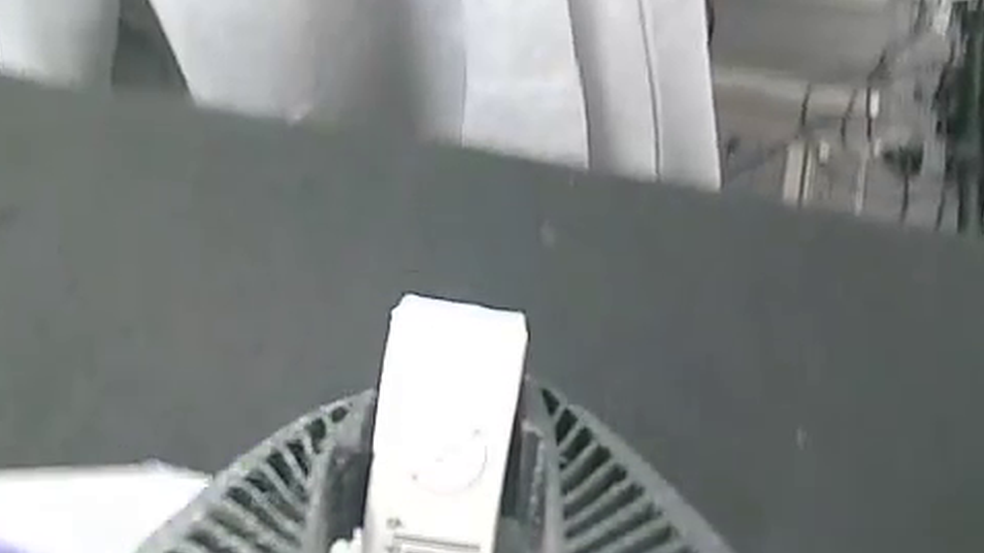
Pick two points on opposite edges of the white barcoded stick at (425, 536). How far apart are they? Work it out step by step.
True span ≈ 1.8 cm
Edge pixels: (364, 527), (493, 546)
Span in pixels = √((493 - 364)² + (546 - 527)²) = 130 px
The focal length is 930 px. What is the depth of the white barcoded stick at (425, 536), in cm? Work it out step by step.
Distance = focal length · true span / span in pixels = 930 · 1.8 / 130 = 12.9 cm
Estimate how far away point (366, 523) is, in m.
0.13
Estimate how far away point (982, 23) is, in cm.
140.5
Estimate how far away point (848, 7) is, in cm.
151.8
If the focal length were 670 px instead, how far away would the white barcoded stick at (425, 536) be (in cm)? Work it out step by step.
Distance = focal length · true span / span in pixels = 670 · 1.8 / 130 = 9.3 cm
